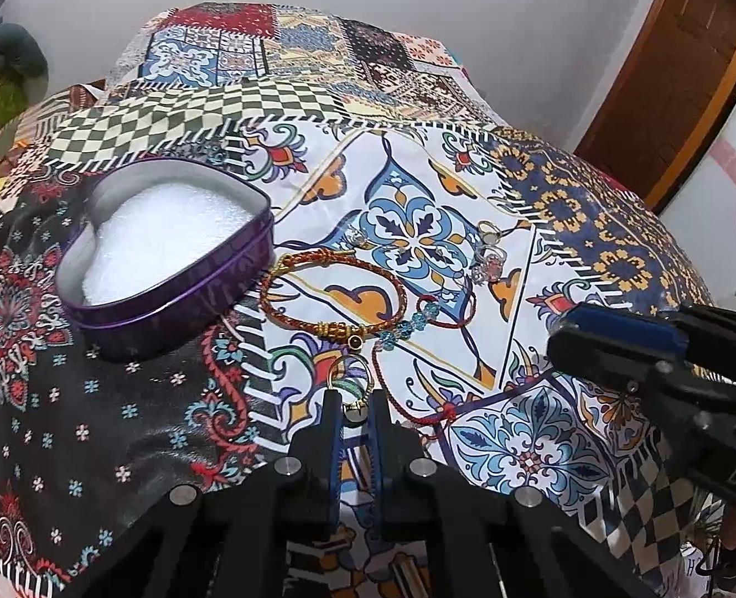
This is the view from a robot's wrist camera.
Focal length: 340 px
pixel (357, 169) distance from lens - 0.203 m
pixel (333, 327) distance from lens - 0.148 m
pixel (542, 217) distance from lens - 0.220 m
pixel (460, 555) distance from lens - 0.049 m
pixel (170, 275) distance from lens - 0.116 m
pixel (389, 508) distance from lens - 0.067 m
